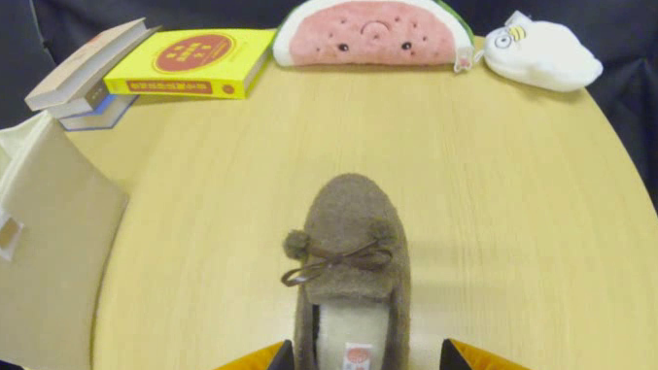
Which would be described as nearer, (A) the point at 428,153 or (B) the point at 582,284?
(B) the point at 582,284

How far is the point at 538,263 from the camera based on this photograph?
251 mm

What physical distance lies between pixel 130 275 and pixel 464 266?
0.343 meters

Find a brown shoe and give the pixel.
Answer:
[350, 299]

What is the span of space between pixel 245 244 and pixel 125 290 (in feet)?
0.506

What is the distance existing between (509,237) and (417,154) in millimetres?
150

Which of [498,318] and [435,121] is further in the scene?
[435,121]

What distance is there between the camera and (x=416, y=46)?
0.412m

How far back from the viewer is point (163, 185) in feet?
1.142

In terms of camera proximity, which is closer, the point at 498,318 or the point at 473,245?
the point at 498,318

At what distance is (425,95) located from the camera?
1.383 ft

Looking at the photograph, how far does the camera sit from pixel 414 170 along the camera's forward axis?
33.8 cm

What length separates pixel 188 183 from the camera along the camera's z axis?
1.143 feet

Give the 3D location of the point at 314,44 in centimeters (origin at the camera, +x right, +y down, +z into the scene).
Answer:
(-2.9, -24.1, 42.4)

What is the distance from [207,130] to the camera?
407 mm

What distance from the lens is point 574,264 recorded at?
0.244m

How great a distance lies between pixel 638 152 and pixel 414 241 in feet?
3.014

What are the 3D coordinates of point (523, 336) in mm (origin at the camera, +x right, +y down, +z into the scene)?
(169, 155, 207)
